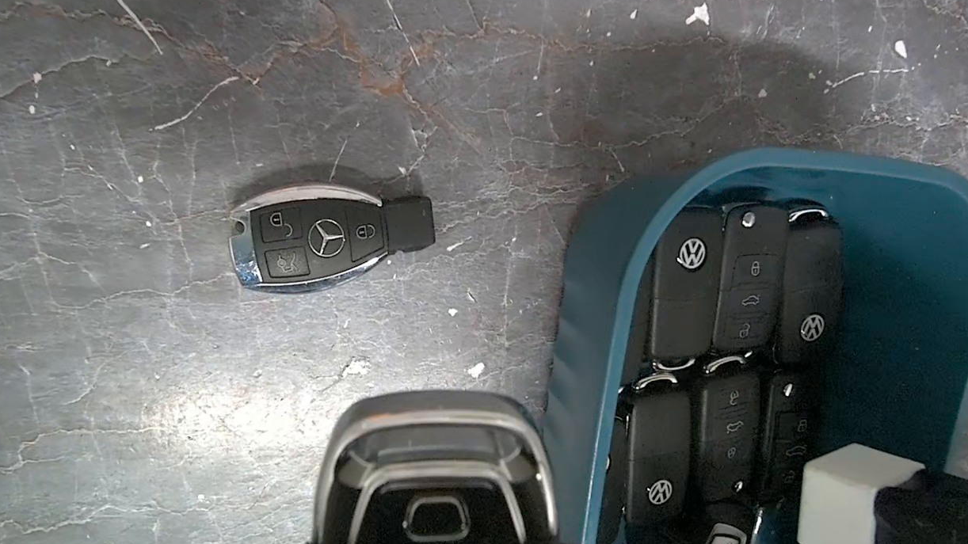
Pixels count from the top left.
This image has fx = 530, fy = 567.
In a vertically flipped version of this photo, is the black flip key fob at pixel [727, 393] on the right or left? right
If the image is covered over from the top downward, is the black car key at pixel [753, 221] hidden before the black flip key fob? yes
